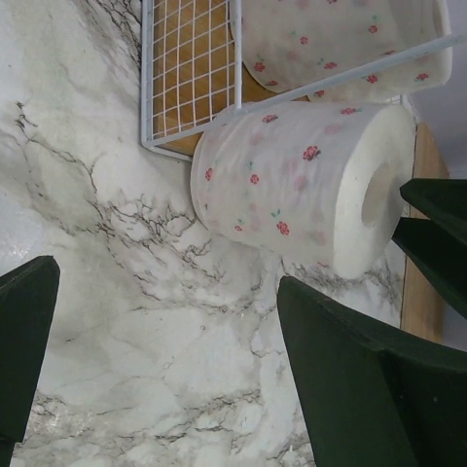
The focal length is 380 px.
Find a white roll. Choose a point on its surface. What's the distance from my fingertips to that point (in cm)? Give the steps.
Where the fingertips would meet: at (163, 286), depth ≈ 14.9 cm
White roll: at (299, 180), depth ≈ 21.5 cm
Ahead = object depth - fingertip depth = 21.5 - 14.9 = 6.6 cm
Right of the fingertips ≈ 7.4 cm
Down from the fingertips ≈ -5.1 cm
Straight-line distance = √(ahead² + right² + down²) = √(6.6² + 7.4² + (-5.1)²) = 11.2 cm
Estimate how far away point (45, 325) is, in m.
0.137
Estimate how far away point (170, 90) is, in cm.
26.0
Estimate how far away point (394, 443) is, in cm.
7.0
